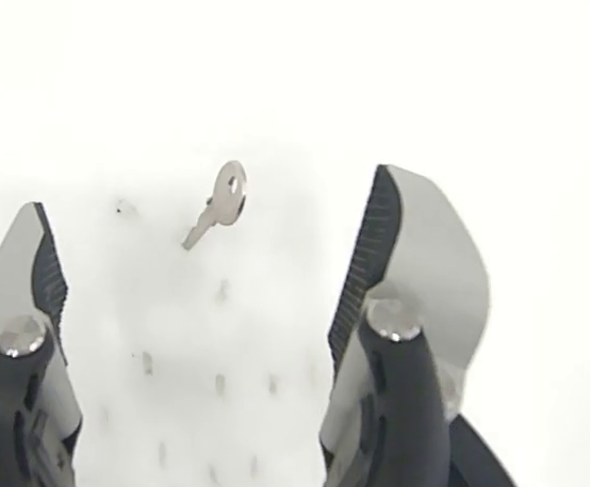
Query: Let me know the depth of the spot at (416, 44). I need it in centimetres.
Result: 17.4 centimetres
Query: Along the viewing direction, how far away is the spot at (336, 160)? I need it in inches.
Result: 6.7 inches
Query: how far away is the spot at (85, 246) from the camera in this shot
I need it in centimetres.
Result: 15.7 centimetres
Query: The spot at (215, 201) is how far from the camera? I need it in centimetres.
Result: 16.2 centimetres
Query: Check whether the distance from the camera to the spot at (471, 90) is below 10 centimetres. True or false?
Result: False
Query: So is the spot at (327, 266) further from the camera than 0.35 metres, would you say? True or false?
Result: False
